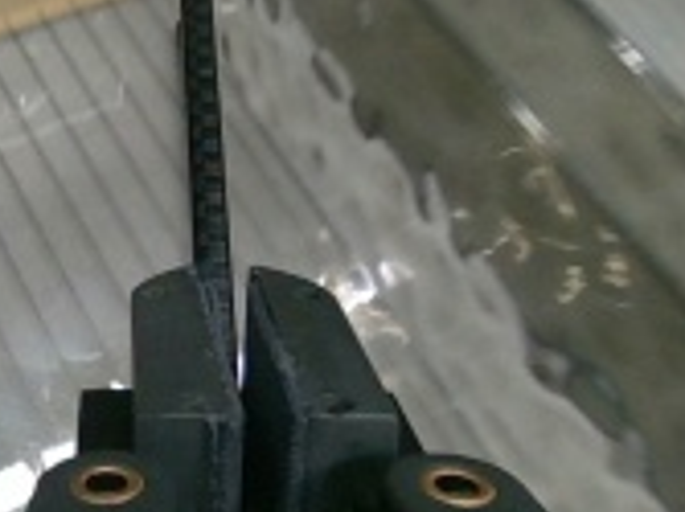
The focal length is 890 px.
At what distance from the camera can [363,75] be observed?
20.5 centimetres

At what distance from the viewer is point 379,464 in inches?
3.13

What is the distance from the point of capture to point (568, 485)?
7.82 inches

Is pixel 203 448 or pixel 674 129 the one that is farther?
pixel 674 129

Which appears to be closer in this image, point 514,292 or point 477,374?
point 514,292

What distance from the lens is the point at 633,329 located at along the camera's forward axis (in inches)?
6.64

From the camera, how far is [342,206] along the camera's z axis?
0.230m

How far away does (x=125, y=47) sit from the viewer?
0.815 ft

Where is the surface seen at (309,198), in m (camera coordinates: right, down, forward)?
(-0.009, -0.015, 0.236)

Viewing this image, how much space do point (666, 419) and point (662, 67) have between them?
163mm

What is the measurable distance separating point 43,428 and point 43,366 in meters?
0.015

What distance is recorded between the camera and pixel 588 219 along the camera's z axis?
0.551 ft

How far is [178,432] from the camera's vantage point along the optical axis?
0.252 ft

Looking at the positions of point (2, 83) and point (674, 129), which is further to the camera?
point (2, 83)

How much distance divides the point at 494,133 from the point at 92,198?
0.333 ft

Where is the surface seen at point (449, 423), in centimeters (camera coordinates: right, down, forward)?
(2.4, 3.9, 21.5)

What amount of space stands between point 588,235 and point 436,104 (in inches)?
1.62
